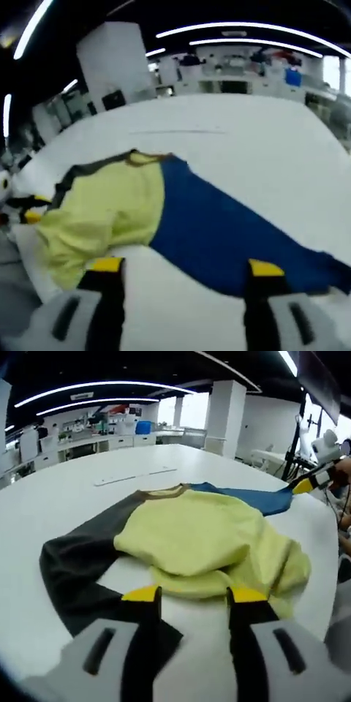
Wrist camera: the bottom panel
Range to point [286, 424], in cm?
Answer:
Looks like 294.4 centimetres.
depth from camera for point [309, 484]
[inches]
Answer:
Maybe 9.0 inches.
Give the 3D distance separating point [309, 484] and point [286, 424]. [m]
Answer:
The distance is about 4.984 metres.
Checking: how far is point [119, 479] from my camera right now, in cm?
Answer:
The depth is 43.5 centimetres.
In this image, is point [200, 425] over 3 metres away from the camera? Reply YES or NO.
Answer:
YES
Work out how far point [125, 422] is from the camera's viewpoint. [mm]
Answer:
It's about 1955 millimetres away.
